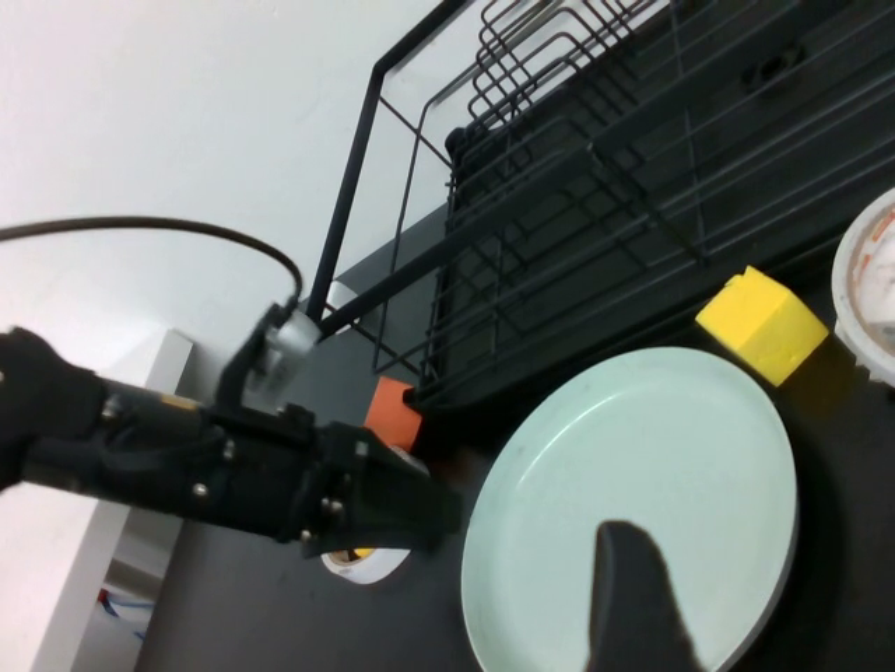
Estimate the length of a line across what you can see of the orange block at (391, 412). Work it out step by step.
Actual size ~ 3.8 cm
Edges: (369, 405), (421, 423)
Apparent size = sqrt((421 - 369)**2 + (423 - 405)**2) = 55 px
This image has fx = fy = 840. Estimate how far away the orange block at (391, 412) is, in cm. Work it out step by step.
Depth = focal length * actual size / apparent size = 840 * 3.8 / 55 = 58.0 cm
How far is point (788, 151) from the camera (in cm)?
47.8
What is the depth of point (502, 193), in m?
0.673
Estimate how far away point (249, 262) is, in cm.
91.4
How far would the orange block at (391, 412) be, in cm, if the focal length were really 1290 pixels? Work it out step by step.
Depth = focal length * actual size / apparent size = 1290 * 3.8 / 55 = 89.1 cm
